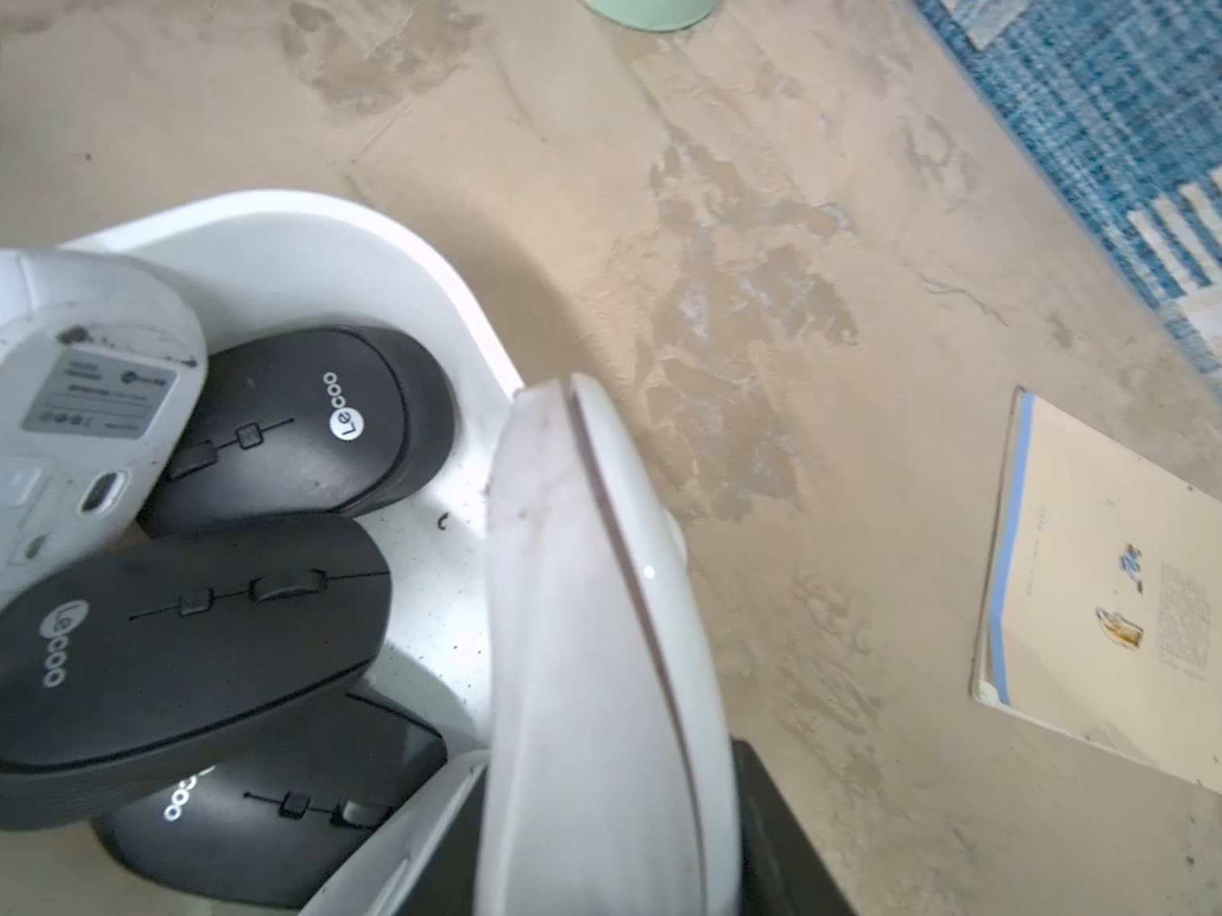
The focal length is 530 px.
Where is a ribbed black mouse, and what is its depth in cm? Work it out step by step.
Pixel: (179, 644)
Edges: (114, 552), (206, 766)
Apparent size = sqrt((206 - 114)^2 + (766 - 552)^2) = 233 px
True size: about 5.7 cm
Distance from the camera = focal length * true size / apparent size = 530 * 5.7 / 233 = 13.0 cm
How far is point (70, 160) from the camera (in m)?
0.184
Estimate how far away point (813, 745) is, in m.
0.239
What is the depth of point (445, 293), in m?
0.156
